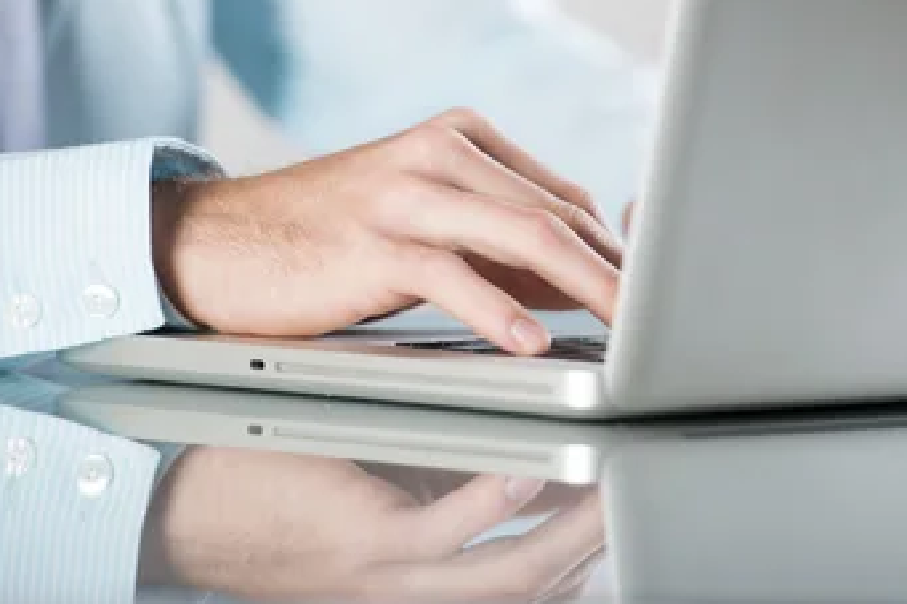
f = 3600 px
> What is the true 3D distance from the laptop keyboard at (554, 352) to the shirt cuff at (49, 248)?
0.22 m
